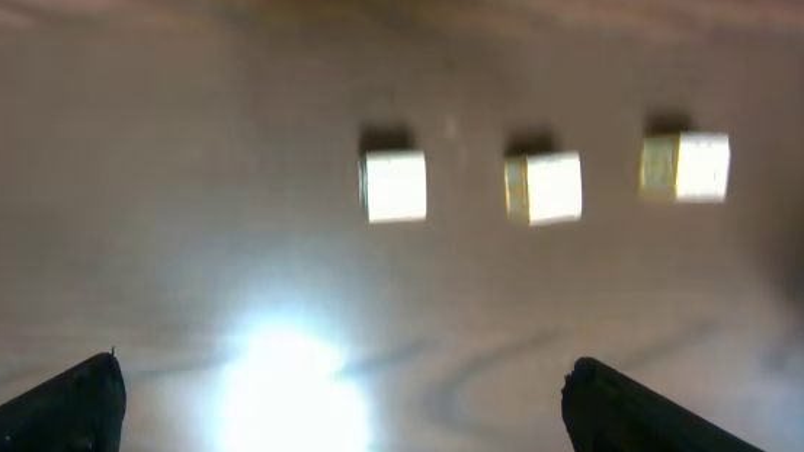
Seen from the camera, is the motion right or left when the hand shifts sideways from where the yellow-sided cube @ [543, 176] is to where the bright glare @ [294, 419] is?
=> Left
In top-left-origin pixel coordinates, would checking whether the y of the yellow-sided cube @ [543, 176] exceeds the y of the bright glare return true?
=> No
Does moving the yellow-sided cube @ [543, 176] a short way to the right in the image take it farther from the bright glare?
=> Yes
